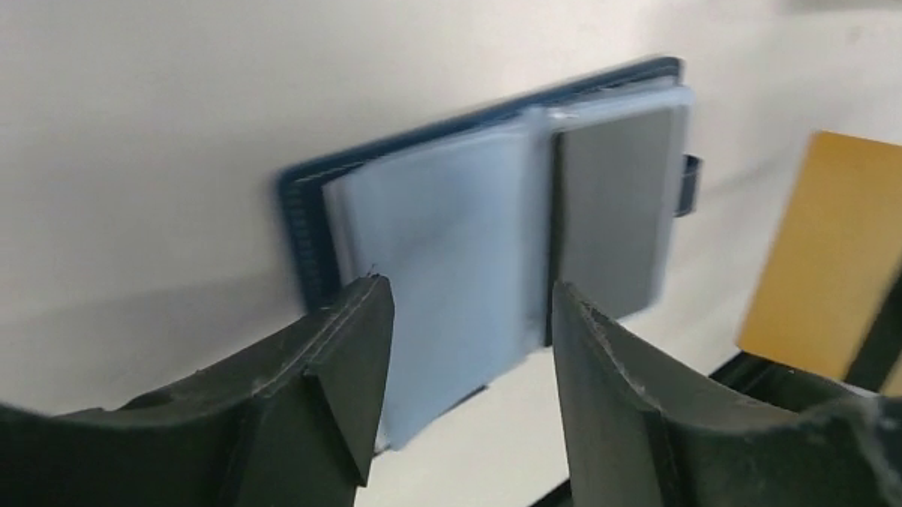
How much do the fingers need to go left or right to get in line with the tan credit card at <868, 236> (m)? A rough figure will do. 0.12 m to the right
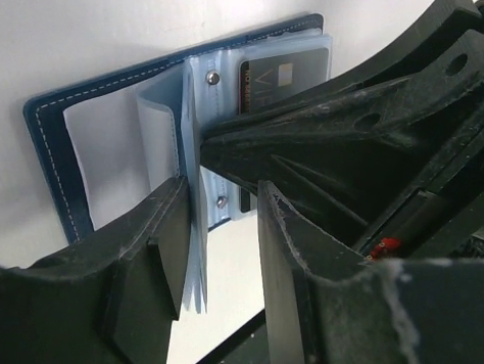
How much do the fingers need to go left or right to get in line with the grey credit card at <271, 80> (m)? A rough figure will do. 0.02 m to the right
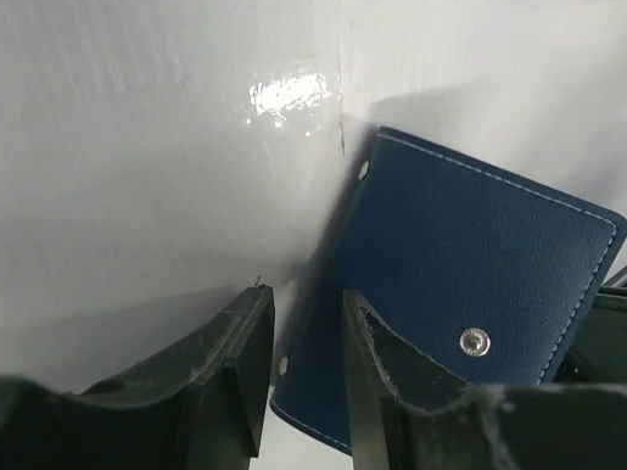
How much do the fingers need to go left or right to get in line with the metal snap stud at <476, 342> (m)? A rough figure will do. 0.05 m to the right
